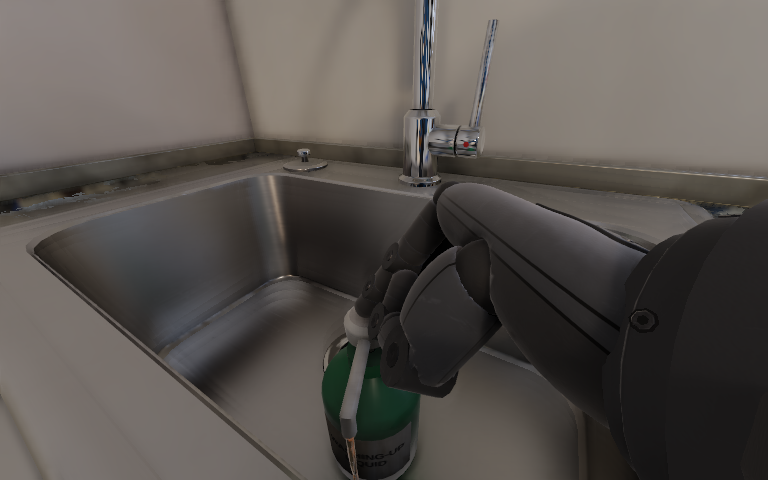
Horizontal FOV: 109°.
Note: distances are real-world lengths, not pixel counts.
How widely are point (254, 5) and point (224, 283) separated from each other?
446 mm

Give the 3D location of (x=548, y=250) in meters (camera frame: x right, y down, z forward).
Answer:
(0.039, 0.002, 0.066)

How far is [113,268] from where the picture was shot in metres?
0.285

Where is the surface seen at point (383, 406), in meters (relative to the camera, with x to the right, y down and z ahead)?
(0.000, 0.110, 0.184)

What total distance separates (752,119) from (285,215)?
0.514 m

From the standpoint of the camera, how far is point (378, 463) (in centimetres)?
19.7

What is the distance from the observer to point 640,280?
52mm

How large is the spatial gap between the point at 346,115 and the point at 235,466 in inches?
17.84

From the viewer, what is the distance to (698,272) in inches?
1.69

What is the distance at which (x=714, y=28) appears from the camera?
235 millimetres

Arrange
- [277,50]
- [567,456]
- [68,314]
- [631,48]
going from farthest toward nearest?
[277,50] → [631,48] → [567,456] → [68,314]

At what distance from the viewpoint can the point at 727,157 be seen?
261 mm

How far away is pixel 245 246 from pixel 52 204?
0.198 meters

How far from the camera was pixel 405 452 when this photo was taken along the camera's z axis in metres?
0.207

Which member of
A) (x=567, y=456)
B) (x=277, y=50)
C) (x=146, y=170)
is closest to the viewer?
(x=567, y=456)

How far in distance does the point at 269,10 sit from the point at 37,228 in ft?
1.388

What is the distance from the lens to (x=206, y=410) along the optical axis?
0.099m

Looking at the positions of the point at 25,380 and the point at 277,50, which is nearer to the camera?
the point at 25,380

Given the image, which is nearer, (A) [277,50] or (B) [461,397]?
(B) [461,397]

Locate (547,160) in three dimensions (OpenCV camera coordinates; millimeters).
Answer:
(192, -94, 327)

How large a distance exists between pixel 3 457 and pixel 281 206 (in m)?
0.356

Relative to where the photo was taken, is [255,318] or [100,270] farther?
[255,318]

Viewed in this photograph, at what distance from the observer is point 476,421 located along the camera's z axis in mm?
258
